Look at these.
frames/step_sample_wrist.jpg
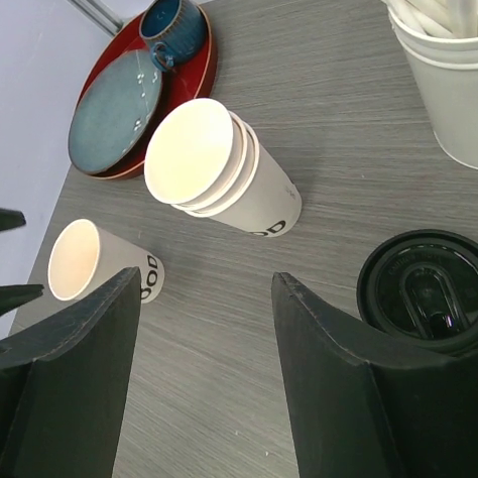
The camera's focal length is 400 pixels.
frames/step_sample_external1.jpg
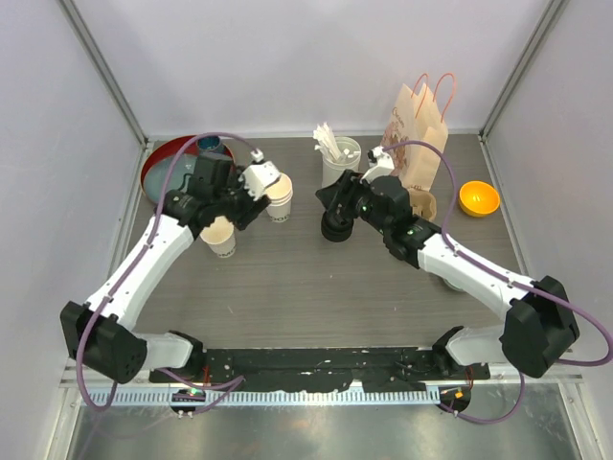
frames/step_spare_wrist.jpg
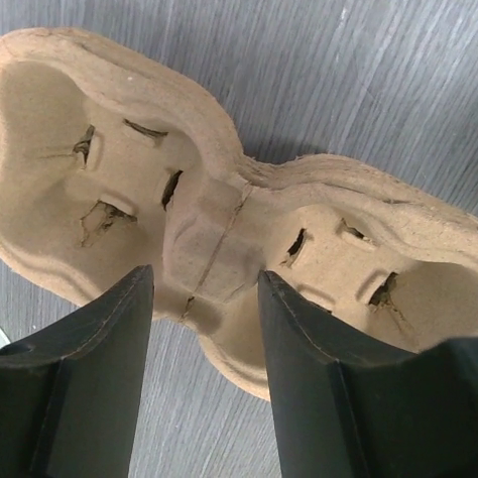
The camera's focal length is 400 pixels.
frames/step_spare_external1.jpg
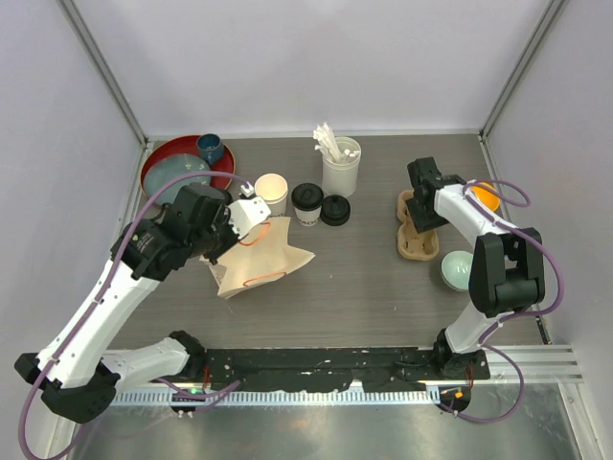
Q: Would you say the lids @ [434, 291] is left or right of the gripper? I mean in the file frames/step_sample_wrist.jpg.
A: right
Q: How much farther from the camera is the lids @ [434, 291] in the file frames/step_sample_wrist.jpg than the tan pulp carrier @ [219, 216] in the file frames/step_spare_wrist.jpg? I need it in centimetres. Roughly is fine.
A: 10
